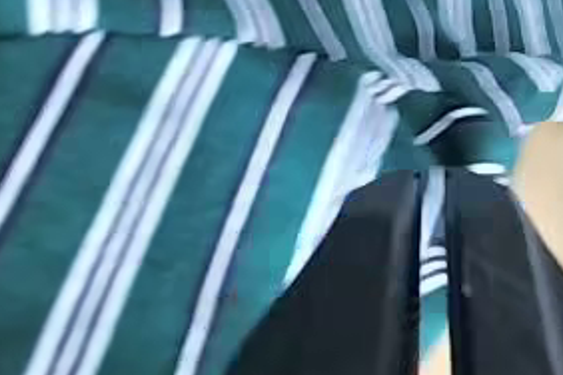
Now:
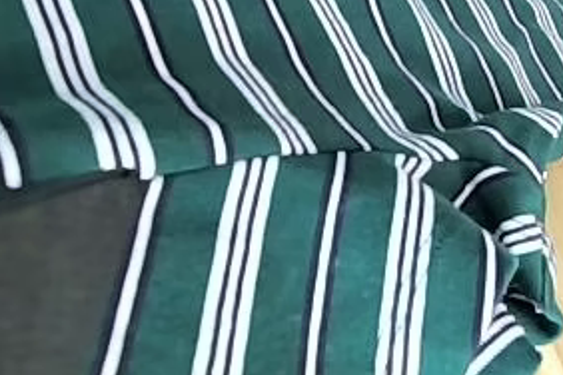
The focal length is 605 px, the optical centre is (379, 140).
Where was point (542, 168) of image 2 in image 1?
[524, 122]
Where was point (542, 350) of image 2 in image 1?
hidden
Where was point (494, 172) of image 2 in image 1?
[471, 113]
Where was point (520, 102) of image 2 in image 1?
[522, 50]
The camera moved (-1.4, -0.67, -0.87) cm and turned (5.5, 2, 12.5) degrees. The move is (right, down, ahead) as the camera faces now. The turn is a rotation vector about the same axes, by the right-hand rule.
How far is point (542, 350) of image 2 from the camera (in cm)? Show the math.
Same point in image 1: hidden, so can't triangulate
Estimated depth ≈ 16.8 cm
